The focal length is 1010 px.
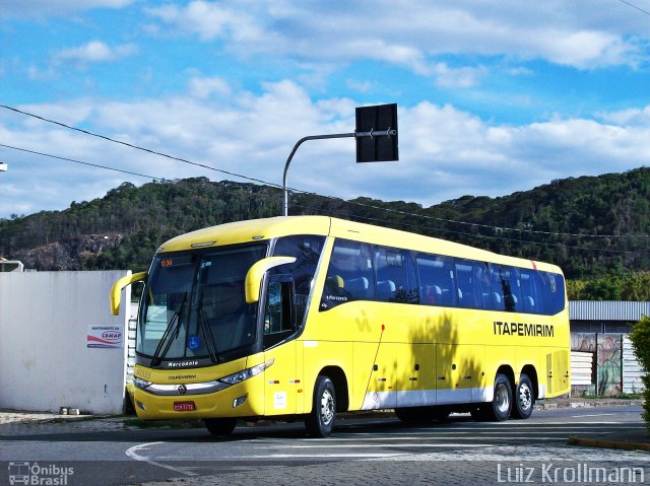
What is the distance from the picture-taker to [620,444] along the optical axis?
13781 mm

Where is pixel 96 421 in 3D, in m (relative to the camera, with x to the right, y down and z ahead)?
(-5.30, 4.15, 23.50)

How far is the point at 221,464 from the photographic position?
12711mm

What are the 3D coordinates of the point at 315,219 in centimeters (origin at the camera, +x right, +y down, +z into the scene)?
(-17, -41, 1786)

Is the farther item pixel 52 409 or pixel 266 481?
pixel 52 409

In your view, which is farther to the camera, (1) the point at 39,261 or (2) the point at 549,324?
(1) the point at 39,261

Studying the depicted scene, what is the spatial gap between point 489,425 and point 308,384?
19.5 feet

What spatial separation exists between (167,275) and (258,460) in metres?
5.03

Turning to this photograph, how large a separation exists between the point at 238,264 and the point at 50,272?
1272cm

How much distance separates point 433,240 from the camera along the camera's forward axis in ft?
72.4

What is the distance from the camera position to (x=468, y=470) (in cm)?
1159

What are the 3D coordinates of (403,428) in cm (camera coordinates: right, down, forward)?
(162, 382, 2078)

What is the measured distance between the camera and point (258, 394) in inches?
624

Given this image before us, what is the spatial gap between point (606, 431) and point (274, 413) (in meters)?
5.52

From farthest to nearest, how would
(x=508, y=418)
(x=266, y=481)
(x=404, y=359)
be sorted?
1. (x=508, y=418)
2. (x=404, y=359)
3. (x=266, y=481)

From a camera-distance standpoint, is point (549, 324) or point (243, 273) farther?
point (549, 324)

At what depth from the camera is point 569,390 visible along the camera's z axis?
27.4 metres

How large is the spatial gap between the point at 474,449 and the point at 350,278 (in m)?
5.41

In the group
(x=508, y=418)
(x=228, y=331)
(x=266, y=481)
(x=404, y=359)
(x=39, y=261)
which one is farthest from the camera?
(x=39, y=261)

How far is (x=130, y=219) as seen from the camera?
76750 millimetres

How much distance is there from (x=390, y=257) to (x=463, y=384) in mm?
4027

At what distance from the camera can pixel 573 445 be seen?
46.5ft

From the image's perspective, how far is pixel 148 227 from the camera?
75250 millimetres
